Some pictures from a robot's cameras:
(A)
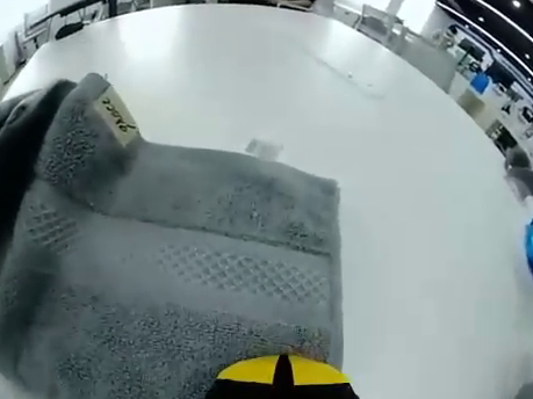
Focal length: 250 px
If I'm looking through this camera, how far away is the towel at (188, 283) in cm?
Around 10.6 centimetres.
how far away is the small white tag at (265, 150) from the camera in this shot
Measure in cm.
Around 20.1 centimetres.
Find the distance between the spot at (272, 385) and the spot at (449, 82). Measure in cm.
Around 184.8 centimetres.
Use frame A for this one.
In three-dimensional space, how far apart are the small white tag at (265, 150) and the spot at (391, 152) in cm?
Around 15.3 centimetres.
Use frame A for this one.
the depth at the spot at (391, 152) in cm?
Around 25.4 centimetres.
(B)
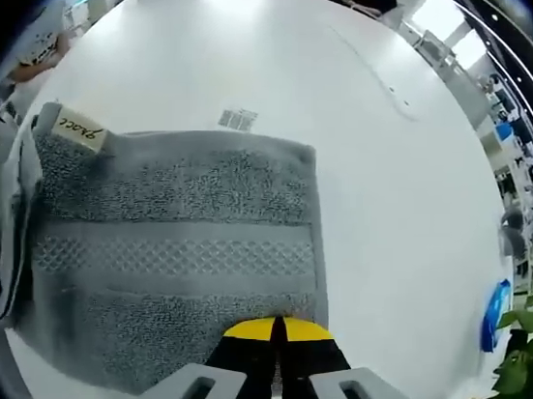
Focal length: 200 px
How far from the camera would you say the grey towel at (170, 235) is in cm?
Around 9.5 centimetres.
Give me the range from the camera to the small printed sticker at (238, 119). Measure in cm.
Around 16.2 centimetres.
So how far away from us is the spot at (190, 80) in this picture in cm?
Around 16.9 centimetres.
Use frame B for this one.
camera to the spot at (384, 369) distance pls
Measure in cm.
Around 11.2 centimetres.
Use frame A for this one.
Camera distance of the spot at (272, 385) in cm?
Around 6.7 centimetres.
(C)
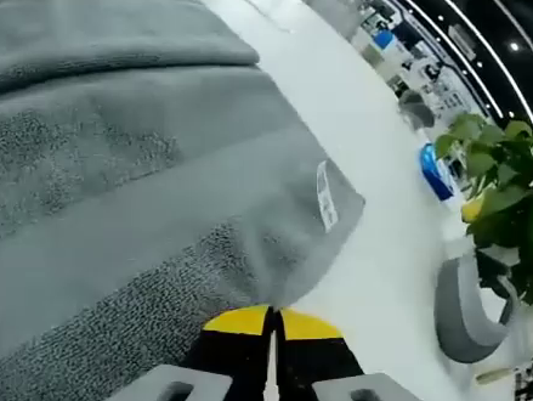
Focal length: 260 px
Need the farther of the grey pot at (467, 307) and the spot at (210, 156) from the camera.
The grey pot at (467, 307).
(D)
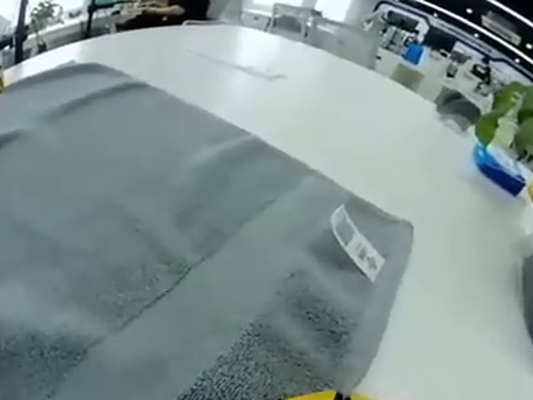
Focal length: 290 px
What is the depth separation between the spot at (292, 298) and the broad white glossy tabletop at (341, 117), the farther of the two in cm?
Around 22.6 centimetres.
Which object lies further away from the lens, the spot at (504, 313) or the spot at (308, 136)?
The spot at (308, 136).
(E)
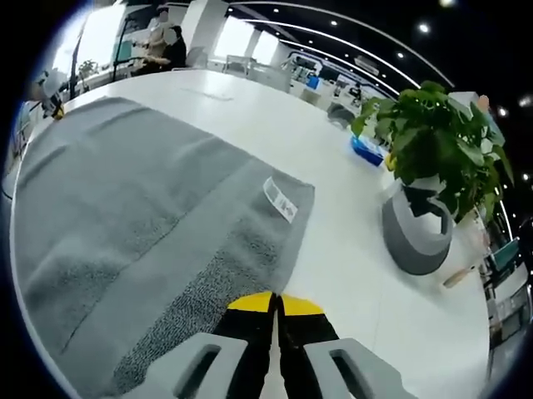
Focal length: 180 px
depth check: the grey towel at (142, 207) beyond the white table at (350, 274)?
No.
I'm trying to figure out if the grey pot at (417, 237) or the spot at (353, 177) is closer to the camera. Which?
The grey pot at (417, 237).
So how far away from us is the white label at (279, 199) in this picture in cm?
Around 18.9 centimetres.
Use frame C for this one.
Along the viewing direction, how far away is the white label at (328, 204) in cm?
Around 19.0 centimetres.
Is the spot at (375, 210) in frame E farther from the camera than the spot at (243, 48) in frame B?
Yes.
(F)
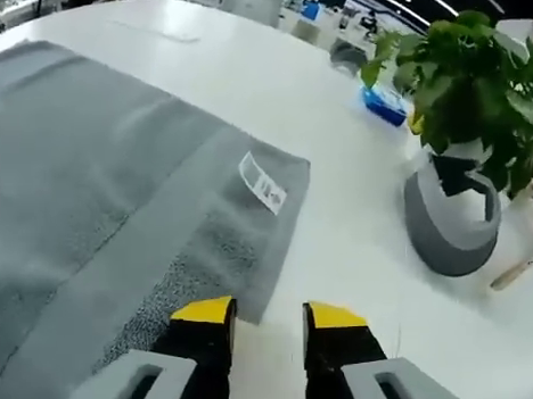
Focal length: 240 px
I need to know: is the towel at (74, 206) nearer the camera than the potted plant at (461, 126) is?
Yes.
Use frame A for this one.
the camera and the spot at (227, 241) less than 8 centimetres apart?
No.
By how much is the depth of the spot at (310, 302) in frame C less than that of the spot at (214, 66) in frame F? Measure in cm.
19.3 centimetres.
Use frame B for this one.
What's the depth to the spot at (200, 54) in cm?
Around 18.9 centimetres.
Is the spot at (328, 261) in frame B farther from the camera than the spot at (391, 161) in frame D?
No.
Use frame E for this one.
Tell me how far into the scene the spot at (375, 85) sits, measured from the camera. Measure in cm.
Around 370.0 centimetres.
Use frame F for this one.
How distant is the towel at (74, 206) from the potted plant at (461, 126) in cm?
Around 39.2 centimetres.
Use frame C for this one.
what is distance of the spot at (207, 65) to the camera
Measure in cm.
Around 18.9 centimetres.
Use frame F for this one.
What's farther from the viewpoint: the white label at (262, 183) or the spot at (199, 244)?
The white label at (262, 183).
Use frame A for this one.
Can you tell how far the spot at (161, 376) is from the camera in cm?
Around 7.9 centimetres.
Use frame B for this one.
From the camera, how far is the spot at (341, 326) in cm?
Around 12.1 centimetres.
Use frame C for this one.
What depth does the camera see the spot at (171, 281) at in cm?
Around 10.1 centimetres.
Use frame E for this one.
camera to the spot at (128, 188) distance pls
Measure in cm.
Around 12.7 centimetres.
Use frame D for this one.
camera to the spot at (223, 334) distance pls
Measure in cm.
Around 11.7 centimetres.
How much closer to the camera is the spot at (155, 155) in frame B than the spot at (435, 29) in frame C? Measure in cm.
353.3 centimetres.
